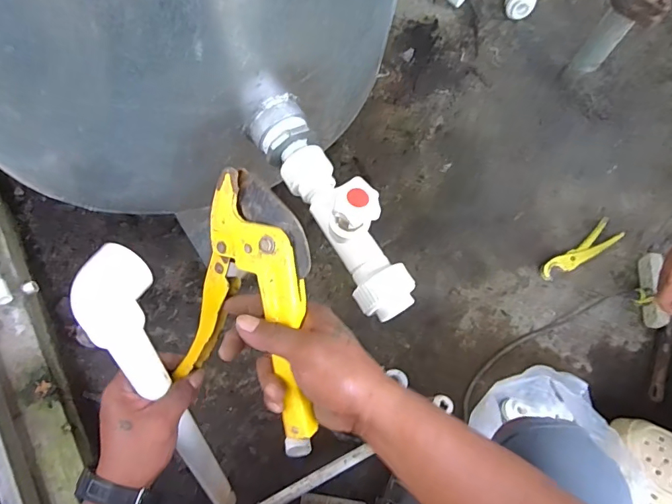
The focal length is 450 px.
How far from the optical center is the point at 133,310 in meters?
0.342

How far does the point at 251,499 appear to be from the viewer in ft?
2.410

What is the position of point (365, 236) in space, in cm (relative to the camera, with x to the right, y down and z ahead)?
(3.1, -1.6, 50.4)

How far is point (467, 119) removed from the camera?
1055 millimetres

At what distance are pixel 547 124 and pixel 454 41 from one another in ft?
0.951

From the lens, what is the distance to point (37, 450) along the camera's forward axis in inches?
25.67

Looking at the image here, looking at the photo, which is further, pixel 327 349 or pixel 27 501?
pixel 27 501

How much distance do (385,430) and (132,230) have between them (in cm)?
74.2

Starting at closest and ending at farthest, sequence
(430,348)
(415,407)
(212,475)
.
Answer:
(415,407) → (212,475) → (430,348)

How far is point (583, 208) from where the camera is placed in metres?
1.017

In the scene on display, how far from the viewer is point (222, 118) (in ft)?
1.720

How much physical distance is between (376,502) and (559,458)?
0.435 m

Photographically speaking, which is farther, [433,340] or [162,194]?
[433,340]

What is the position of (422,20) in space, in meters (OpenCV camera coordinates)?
(0.204, -0.557, 1.167)

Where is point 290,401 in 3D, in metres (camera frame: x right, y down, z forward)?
(-0.037, 0.121, 0.357)

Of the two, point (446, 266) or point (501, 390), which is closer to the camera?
point (501, 390)

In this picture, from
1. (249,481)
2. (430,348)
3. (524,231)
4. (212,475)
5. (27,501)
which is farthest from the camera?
(524,231)

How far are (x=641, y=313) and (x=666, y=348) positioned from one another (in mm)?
75

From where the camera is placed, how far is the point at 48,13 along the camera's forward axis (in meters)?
0.352

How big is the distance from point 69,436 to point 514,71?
1177 millimetres

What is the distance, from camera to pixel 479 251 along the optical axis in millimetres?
947

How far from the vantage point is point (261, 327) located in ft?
1.112

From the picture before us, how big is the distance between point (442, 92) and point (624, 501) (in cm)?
87.6
